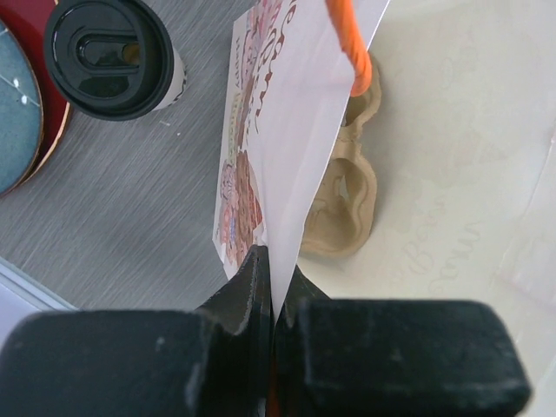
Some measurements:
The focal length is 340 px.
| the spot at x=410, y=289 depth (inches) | 15.2 |
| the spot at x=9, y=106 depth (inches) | 13.1 |
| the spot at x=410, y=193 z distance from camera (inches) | 14.4 |
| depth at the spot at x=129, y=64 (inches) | 9.1 |
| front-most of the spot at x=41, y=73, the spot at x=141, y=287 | spot at x=41, y=73 |
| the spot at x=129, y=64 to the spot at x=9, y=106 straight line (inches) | 7.5 |
